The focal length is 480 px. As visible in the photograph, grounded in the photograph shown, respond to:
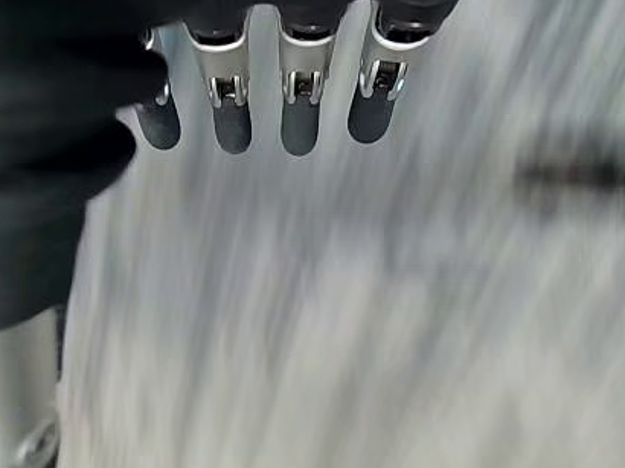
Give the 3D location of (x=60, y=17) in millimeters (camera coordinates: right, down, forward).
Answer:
(-24, -20, 45)

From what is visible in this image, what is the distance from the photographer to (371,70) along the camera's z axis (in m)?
0.148

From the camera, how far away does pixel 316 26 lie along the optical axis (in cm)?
12.0

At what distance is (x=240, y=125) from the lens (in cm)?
16.7

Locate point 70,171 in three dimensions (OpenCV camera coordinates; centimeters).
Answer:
(-2.5, -0.6, 4.8)

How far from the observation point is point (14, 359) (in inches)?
2.15

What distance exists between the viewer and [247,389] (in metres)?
0.745

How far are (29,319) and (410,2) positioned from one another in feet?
0.314

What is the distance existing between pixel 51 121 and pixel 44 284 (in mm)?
19

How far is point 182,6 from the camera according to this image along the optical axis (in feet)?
0.213

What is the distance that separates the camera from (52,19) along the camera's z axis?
4.4cm

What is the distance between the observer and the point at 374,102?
0.531 ft

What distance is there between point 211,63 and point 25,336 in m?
0.112

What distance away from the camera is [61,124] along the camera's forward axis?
0.154 feet

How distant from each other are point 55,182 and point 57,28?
0.015m

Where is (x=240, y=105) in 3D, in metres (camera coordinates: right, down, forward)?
(-0.024, -0.042, 0.158)
